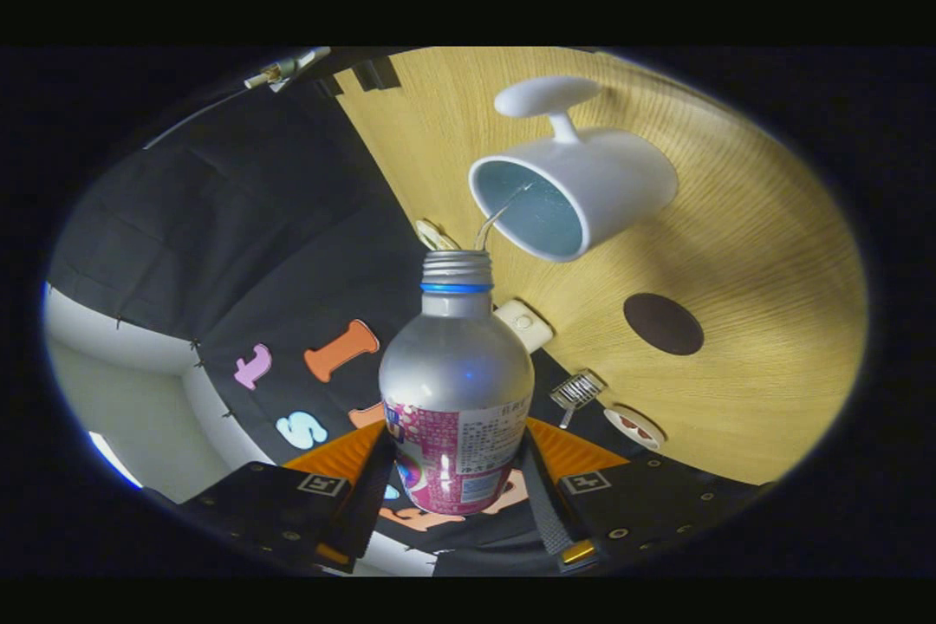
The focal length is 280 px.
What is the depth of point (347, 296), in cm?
73.0
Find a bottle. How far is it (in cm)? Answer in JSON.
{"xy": [457, 378], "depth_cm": 9.7}
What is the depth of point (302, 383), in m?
0.725
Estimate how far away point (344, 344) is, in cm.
72.1
